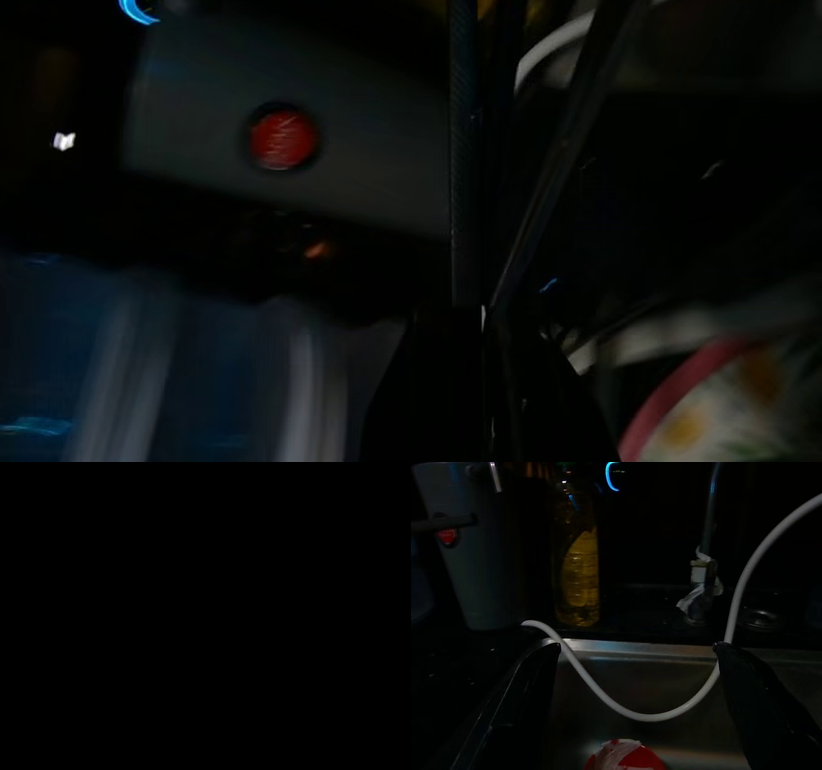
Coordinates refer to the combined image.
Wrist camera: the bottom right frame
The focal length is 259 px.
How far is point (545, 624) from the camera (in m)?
0.439
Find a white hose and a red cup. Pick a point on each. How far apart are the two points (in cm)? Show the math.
White hose: at (636, 715), depth ≈ 38.3 cm
Red cup: at (626, 758), depth ≈ 41.1 cm
Difference across the image ≈ 8.1 cm
Depth difference = 41.1 - 38.3 = 2.8 cm
Straight-line distance = √(difference across the image² + depth difference²) = √(8.1² + 2.8²) = 8.6 cm
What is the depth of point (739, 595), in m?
0.351
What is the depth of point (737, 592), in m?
0.350
